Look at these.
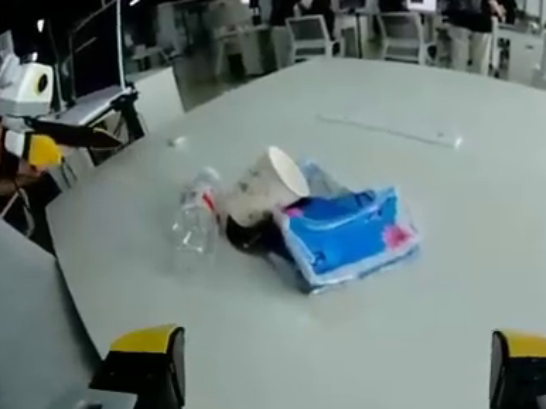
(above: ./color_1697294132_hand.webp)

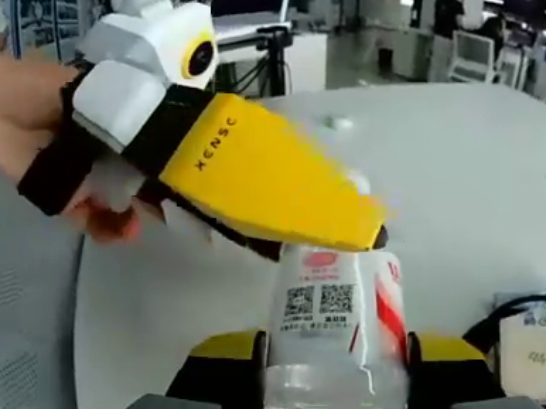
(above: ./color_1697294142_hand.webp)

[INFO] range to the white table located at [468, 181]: 29.7 centimeters
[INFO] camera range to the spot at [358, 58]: 407.0 centimeters
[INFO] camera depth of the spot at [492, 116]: 48.3 centimeters
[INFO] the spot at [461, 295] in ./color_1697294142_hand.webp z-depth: 18.2 centimeters
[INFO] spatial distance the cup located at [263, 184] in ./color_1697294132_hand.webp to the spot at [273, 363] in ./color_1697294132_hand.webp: 17.8 centimeters
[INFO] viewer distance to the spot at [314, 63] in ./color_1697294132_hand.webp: 111.1 centimeters
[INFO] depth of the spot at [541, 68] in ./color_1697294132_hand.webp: 132.0 centimeters
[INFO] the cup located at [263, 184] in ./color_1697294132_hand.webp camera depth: 31.8 centimeters
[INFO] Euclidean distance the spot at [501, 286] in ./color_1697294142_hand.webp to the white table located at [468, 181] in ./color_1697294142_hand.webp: 16.0 centimeters
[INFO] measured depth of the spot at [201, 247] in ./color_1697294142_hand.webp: 25.2 centimeters
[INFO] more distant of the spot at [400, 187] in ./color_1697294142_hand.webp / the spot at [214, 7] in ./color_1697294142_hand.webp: the spot at [214, 7] in ./color_1697294142_hand.webp
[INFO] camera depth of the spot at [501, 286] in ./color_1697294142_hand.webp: 17.9 centimeters
